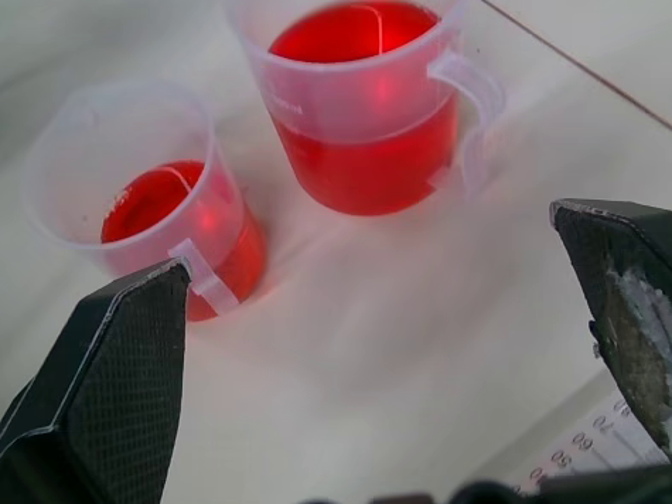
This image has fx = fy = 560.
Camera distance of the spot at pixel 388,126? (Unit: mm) 216
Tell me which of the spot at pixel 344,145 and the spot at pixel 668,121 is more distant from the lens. spot at pixel 668,121
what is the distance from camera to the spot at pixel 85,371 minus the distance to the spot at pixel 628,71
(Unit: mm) -212
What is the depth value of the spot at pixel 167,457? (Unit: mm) 81
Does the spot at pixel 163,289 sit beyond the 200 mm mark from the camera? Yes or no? no
